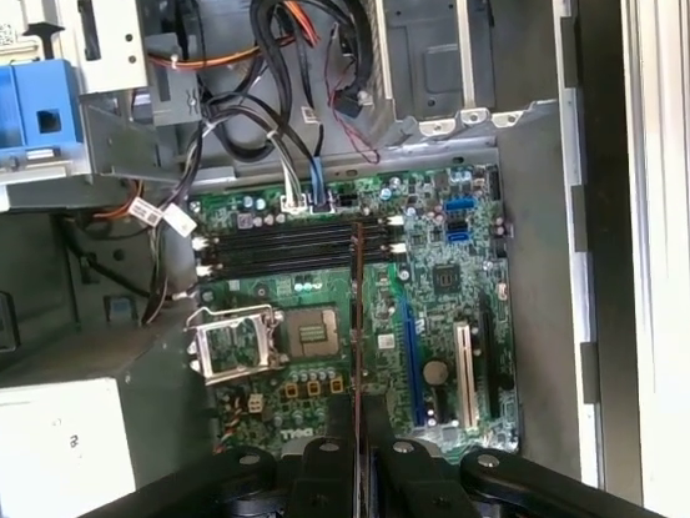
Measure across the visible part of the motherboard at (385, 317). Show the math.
Real size ≈ 23.3 cm
Endpoints: (211, 327), (509, 310)
Apparent size = √((509 − 211)² + (327 − 310)²) = 298 px
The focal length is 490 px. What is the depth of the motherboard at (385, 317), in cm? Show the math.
Depth = focal length × real size ÷ apparent size = 490 × 23.3 ÷ 298 = 38.3 cm
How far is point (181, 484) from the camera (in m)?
0.096
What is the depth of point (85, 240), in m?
0.399
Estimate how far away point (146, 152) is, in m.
0.315
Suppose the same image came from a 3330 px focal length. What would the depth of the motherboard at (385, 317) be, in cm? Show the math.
Depth = focal length × real size ÷ apparent size = 3330 × 23.3 ÷ 298 = 260.4 cm
